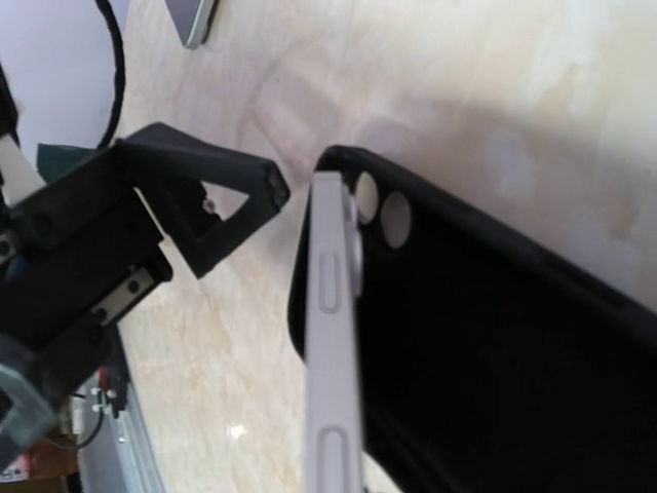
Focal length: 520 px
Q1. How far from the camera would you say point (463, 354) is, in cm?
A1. Approximately 12.5 centimeters.

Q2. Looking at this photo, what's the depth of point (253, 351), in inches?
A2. Approximately 9.4 inches.

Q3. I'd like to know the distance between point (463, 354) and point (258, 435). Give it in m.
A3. Approximately 0.140 meters.

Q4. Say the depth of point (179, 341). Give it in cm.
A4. Approximately 33.7 centimeters.

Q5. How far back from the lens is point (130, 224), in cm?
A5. Approximately 21.1 centimeters.

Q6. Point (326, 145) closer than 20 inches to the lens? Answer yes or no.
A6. Yes.

